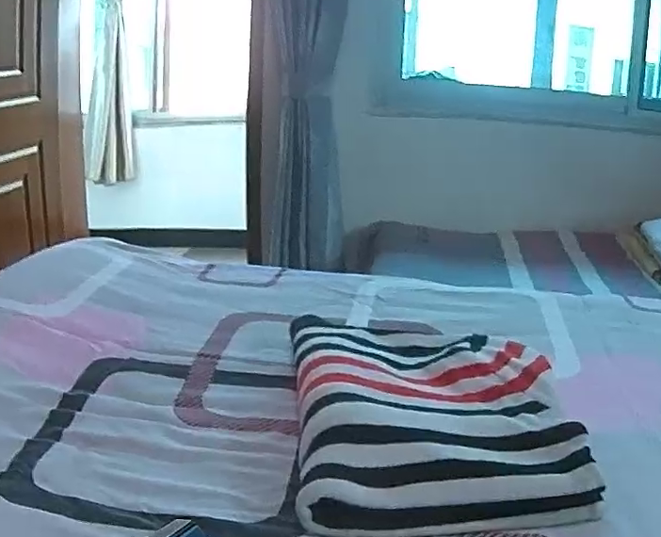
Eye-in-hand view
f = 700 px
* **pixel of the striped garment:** <441, 429>
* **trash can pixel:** No trash can in this image
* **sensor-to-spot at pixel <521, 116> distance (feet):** 7
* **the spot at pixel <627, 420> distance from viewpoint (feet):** 2
